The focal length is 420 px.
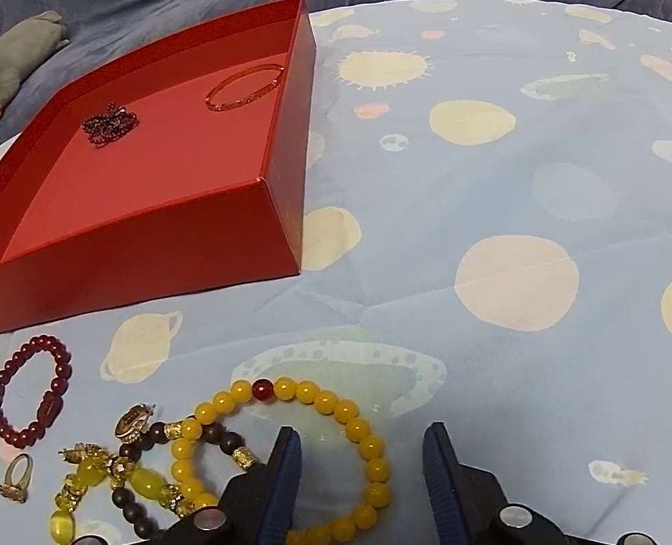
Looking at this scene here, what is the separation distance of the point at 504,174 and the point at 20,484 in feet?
0.868

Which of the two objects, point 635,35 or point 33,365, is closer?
point 33,365

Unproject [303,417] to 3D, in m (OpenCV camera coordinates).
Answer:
(-0.011, 0.047, 0.131)

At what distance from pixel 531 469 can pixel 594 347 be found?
0.049 metres

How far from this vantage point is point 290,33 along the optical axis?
298 mm

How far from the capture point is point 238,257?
0.510 feet

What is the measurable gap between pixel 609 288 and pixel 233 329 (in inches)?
5.74

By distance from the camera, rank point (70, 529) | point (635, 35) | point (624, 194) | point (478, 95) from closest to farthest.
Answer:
1. point (70, 529)
2. point (624, 194)
3. point (478, 95)
4. point (635, 35)

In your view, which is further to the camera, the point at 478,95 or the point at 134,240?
the point at 478,95

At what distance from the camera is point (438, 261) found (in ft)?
0.517

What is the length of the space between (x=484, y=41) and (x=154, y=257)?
0.280 m

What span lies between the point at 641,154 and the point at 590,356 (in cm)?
13.4

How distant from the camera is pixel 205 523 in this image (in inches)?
2.74

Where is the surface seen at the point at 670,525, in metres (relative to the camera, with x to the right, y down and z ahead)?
(0.104, 0.074, 0.081)

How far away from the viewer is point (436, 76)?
0.246 metres

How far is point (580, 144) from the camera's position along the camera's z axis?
0.187m

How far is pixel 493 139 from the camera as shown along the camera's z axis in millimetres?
198

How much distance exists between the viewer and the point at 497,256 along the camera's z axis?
0.154m

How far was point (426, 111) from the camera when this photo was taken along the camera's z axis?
22.1 centimetres

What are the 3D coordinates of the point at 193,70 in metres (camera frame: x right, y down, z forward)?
(-0.121, -0.175, 0.317)

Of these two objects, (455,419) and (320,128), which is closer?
(455,419)

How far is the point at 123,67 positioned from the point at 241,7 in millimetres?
524

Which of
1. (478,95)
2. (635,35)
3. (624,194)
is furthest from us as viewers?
(635,35)
